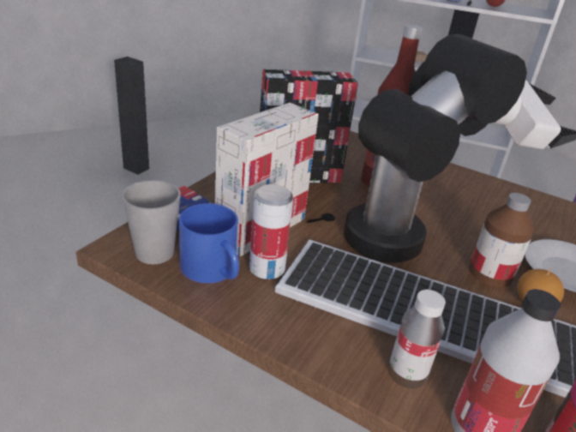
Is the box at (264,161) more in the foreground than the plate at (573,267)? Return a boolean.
true
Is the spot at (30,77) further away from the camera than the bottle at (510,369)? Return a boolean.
true
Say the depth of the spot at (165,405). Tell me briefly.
The spot at (165,405) sits about 138.9cm away.
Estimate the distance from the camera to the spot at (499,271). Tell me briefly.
Close to 77.9cm.
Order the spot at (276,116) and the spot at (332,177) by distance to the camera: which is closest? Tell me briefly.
The spot at (276,116), I think.
